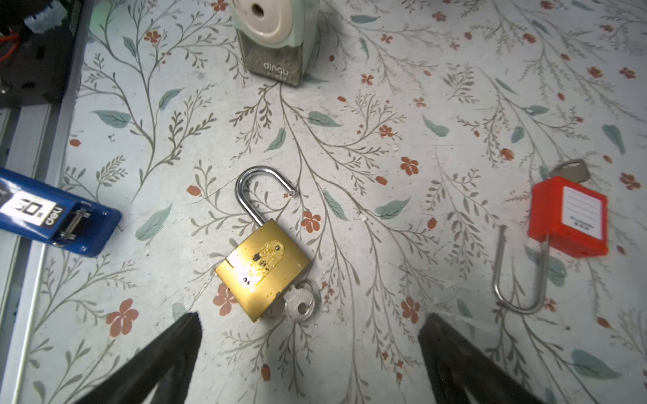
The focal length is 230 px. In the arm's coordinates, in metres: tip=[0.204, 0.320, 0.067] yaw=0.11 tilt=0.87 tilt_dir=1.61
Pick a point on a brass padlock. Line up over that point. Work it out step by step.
Brass padlock: at (262, 267)
Where the gripper would land: (302, 317)
Offset right in the image ~ -0.025 m
Offset up in the image ~ 0.027 m
Image right, in the arm's axes = (cos(yaw), sin(yaw)) = (cos(0.11), sin(0.11)) = (0.994, 0.110)
Image up, in the arm's axes = (-sin(yaw), cos(yaw)) = (-0.110, 0.994)
Move = offset right * image right + offset up * image up = -0.025 * (0.994, 0.110) + 0.027 * (-0.110, 0.994) = (-0.028, 0.024) m
Target = tip + move = (0.204, 0.320) + (-0.028, 0.024) = (0.176, 0.344) m
Length of the move = sqrt((-0.028)**2 + 0.024**2) = 0.037 m
Lined up before moving (within 0.02 m)? 0.037 >= 0.02, so no
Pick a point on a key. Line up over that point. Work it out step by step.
Key: at (300, 305)
Where the gripper would land: (302, 317)
Offset right in the image ~ -0.001 m
Offset up in the image ~ 0.006 m
Image right, in the arm's axes = (cos(yaw), sin(yaw)) = (cos(0.11), sin(0.11)) = (0.994, 0.110)
Image up, in the arm's axes = (-sin(yaw), cos(yaw)) = (-0.110, 0.994)
Move = offset right * image right + offset up * image up = -0.001 * (0.994, 0.110) + 0.006 * (-0.110, 0.994) = (-0.002, 0.006) m
Target = tip + move = (0.204, 0.320) + (-0.002, 0.006) = (0.202, 0.326) m
Length of the move = sqrt((-0.002)**2 + 0.006**2) = 0.006 m
Lined up before moving (within 0.02 m)? 0.006 < 0.02, so yes
